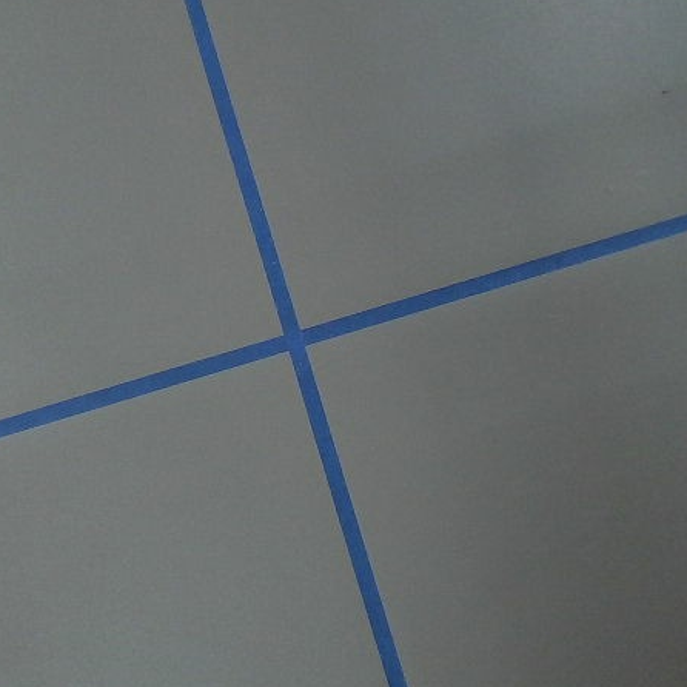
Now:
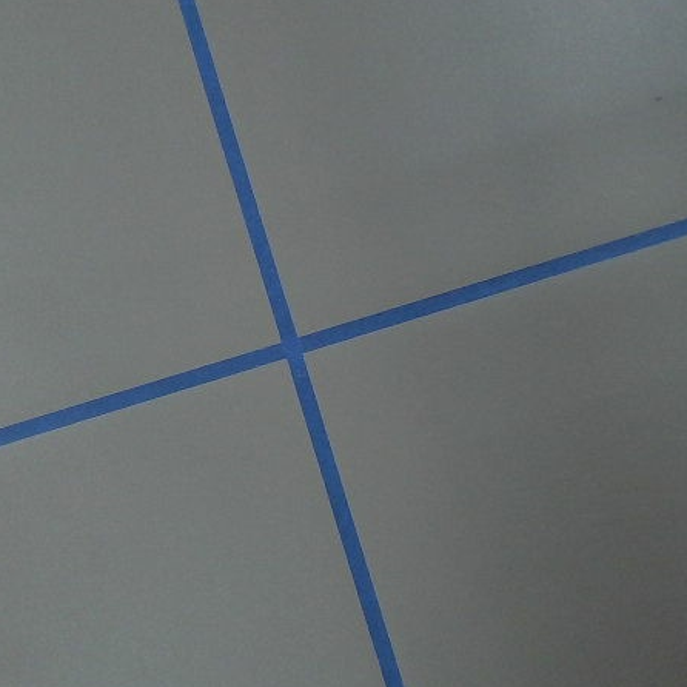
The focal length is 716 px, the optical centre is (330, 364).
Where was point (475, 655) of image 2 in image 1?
[476, 649]
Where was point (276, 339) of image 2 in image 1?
[278, 332]
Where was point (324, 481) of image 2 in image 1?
[326, 474]
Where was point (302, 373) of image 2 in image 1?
[304, 365]
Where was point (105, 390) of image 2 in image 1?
[106, 381]
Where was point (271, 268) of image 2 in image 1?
[274, 260]
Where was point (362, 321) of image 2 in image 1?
[365, 313]
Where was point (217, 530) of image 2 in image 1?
[219, 523]
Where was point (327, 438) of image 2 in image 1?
[329, 431]
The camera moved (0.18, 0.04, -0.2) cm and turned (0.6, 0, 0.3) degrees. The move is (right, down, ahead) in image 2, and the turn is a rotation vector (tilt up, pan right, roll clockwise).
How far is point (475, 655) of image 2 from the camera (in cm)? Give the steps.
Match in image 1: (476, 649)
Lens distortion: small
Without the rotation = (476, 649) rotated by (-0.6, 0, -0.3) degrees = (478, 657)
Shift in x = 478 - 475 = 3 px, too small to triangulate
Estimated depth ≈ 41.8 cm
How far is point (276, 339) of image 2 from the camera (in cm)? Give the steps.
Match in image 1: (278, 332)
Lens distortion: small
Without the rotation = (278, 332) rotated by (-0.6, 0, -0.3) degrees = (278, 340)
Shift in x = 278 - 276 = 2 px, too small to triangulate
Estimated depth ≈ 43.3 cm
